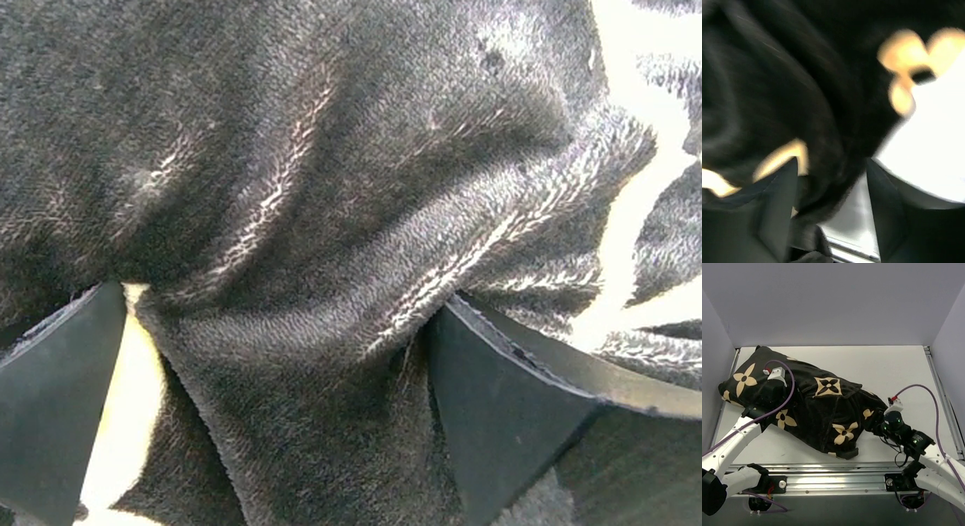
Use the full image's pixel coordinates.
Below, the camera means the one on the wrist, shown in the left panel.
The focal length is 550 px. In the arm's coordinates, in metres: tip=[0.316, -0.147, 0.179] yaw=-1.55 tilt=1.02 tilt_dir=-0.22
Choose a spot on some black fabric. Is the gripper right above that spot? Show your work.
Black fabric: at (309, 133)
Spot straight below the gripper: (273, 287)
Offset right in the picture ≈ -0.004 m
Offset up in the picture ≈ 0.034 m
Picture right, in the arm's axes = (cos(yaw), sin(yaw)) = (cos(-1.55), sin(-1.55)) = (0.021, -1.000)
Picture up, in the arm's axes = (-sin(yaw), cos(yaw)) = (1.000, 0.021)
Move = offset right × picture right + offset up × picture up = -0.004 × (0.021, -1.000) + 0.034 × (1.000, 0.021) = (0.034, 0.005) m
Goal = tip + move = (0.316, -0.147) + (0.034, 0.005) = (0.350, -0.142) m
Length of the move = √(0.034² + 0.005²) = 0.034 m
Lined up (within 0.02 m)? 0.034 ≥ 0.02, so no
